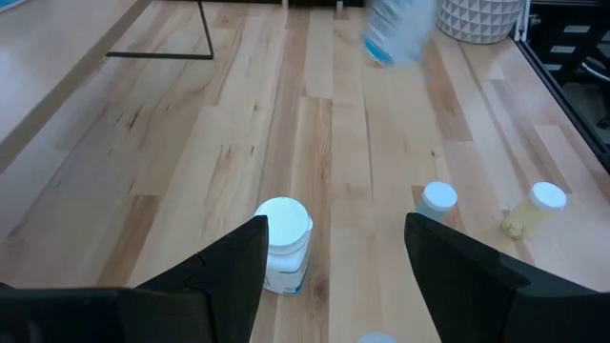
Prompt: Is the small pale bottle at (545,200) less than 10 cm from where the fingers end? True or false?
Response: false

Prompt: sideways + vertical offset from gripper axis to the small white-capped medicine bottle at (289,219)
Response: left 2.3 cm / down 4.6 cm

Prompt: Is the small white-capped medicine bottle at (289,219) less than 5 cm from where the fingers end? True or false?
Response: false

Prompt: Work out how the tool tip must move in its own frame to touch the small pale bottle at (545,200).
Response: right 18.7 cm / down 5.1 cm / forward 13.6 cm

